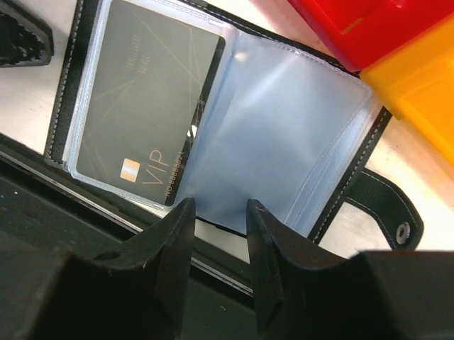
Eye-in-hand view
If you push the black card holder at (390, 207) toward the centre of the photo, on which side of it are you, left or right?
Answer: right
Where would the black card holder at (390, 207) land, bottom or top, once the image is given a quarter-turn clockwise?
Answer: bottom
